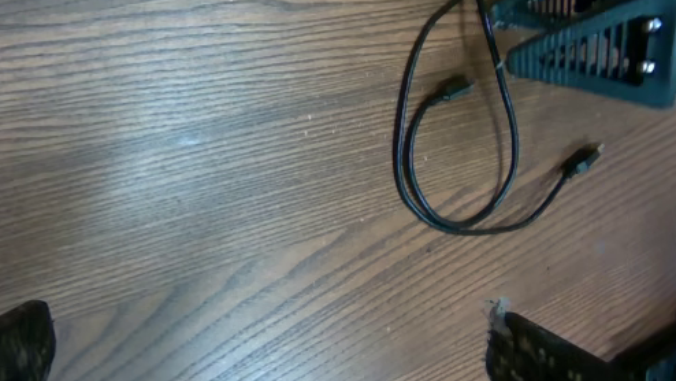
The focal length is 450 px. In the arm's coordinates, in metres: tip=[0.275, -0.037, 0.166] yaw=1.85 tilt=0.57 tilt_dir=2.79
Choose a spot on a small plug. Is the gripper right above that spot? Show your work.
Small plug: at (579, 163)
Going straight down, the gripper lands at: (168, 227)
Error right in the picture ≈ 0.341 m
Error up in the picture ≈ 0.043 m
Picture right, in the arm's axes = (cos(yaw), sin(yaw)) = (cos(1.85), sin(1.85)) = (-0.276, 0.961)
Picture up, in the arm's axes = (-sin(yaw), cos(yaw)) = (-0.961, -0.276)
Move = error right · picture right + error up · picture up = 0.341 · (-0.276, 0.961) + 0.043 · (-0.961, -0.276) = (-0.135, 0.316) m
Goal = tip + move = (0.275, -0.037) + (-0.135, 0.316) = (0.140, 0.279) m
Length of the move = √((-0.135)² + 0.316²) = 0.344 m
Lined up (within 0.02 m)? 0.344 ≥ 0.02, so no
